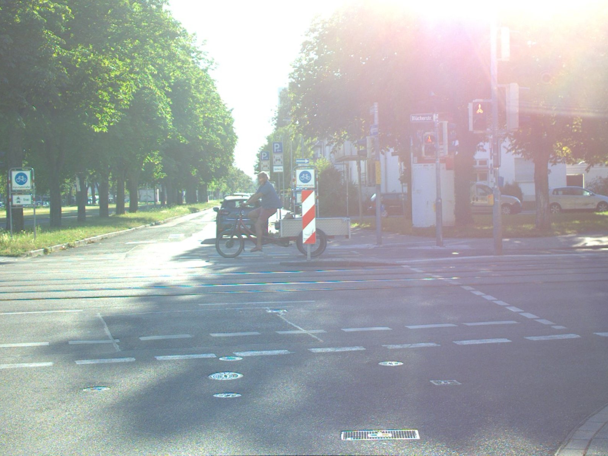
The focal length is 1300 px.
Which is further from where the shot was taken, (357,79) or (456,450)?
(357,79)

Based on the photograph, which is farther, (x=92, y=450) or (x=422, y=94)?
(x=422, y=94)

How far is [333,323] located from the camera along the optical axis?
14224mm

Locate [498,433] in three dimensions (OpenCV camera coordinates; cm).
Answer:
(124, 130, 827)

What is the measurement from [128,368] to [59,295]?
7349 millimetres

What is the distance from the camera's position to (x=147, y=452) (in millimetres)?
7758

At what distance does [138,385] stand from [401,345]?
9.96 ft

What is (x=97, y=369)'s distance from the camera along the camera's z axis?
11152 mm

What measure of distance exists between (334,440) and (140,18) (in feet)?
138

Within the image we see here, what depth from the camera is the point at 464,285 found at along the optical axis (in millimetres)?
18532

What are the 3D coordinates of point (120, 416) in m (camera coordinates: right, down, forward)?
(-1.27, 1.30, 9.04)

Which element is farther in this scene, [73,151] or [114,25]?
[73,151]

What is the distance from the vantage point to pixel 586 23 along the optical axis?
104 feet

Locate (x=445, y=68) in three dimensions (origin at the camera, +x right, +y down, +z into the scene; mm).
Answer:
(4112, -4569, 37671)

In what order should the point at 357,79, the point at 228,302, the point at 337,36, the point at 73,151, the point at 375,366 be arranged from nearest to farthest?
the point at 375,366, the point at 228,302, the point at 357,79, the point at 337,36, the point at 73,151

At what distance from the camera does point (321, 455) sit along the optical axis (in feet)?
25.1

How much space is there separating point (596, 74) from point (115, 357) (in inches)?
913

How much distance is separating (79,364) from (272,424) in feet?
11.3

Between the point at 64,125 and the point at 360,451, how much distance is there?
52819mm

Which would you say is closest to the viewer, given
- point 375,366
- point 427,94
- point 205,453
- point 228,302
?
point 205,453

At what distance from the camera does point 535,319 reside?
14.3 m

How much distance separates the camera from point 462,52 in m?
36.8

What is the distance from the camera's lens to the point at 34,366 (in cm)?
1144
